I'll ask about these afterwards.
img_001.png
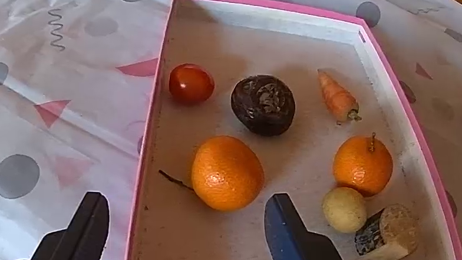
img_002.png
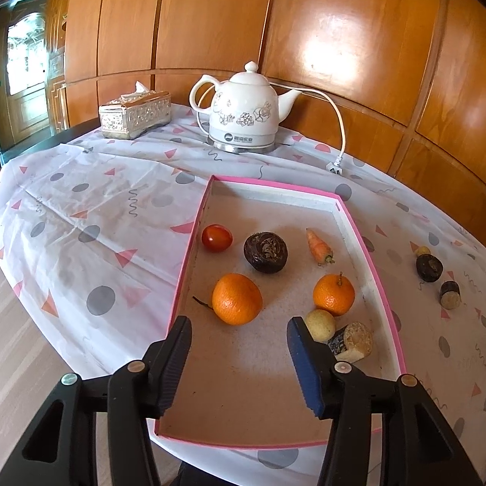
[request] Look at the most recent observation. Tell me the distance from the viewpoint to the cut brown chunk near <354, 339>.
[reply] 0.166 m
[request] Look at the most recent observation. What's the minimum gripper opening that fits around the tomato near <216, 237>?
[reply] 0.032 m
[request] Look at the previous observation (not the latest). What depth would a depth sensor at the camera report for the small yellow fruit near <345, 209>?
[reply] 0.184 m
